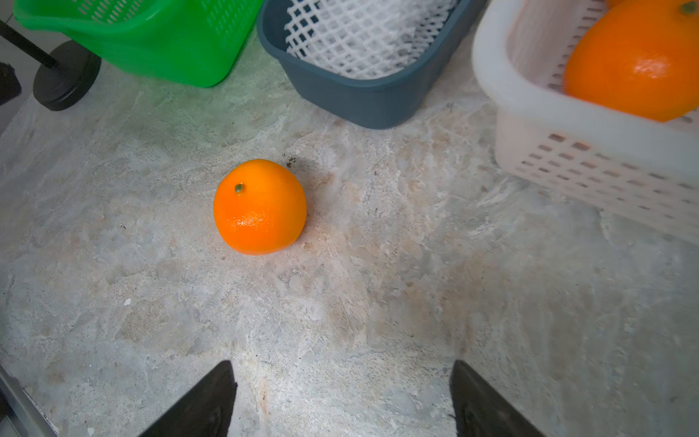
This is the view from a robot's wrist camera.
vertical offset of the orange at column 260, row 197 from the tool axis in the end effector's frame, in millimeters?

26 mm up

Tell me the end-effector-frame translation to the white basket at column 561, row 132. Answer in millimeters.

90 mm right / 77 mm up / 44 mm forward

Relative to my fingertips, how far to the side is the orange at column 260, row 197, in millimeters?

60 mm left

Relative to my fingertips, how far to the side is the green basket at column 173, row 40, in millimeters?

165 mm left

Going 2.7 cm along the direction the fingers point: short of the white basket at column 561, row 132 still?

Yep

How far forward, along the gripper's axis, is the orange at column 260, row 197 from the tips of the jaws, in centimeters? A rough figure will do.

About 11 cm

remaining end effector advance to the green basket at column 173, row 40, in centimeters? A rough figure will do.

About 23 cm

